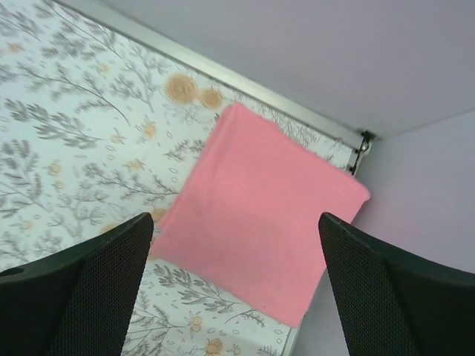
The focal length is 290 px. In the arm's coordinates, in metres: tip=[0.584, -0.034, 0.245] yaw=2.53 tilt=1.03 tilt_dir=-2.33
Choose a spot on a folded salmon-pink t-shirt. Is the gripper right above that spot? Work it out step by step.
Folded salmon-pink t-shirt: pixel (260, 185)
Where the gripper would land: (194, 221)
Gap right in the image ≈ 0.084 m
Gap up in the image ≈ 0.046 m
Image right, in the arm's axes = (cos(yaw), sin(yaw)) = (cos(2.53), sin(2.53)) = (-0.819, 0.574)
Image up, in the arm's axes = (-sin(yaw), cos(yaw)) = (-0.574, -0.819)
Move = gap right · image right + gap up · image up = 0.084 · (-0.819, 0.574) + 0.046 · (-0.574, -0.819) = (-0.095, 0.011) m
Goal = tip + move = (0.584, -0.034) + (-0.095, 0.011) = (0.489, -0.023) m
Distance to move = √((-0.095)² + 0.011²) = 0.096 m
Lined up (within 0.02 m)? 0.096 ≥ 0.02, so no
